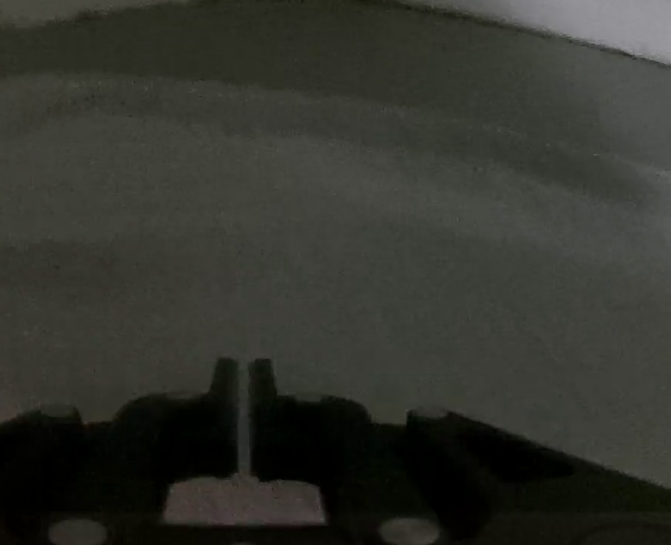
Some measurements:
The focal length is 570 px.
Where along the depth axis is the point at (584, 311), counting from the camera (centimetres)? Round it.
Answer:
20
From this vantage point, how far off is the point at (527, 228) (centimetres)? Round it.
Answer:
23
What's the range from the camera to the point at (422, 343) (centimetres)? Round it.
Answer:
19
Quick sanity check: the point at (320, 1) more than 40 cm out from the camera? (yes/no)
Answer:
No.
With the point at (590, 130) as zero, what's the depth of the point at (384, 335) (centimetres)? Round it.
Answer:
-8
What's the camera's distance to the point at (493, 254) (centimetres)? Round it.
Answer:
22
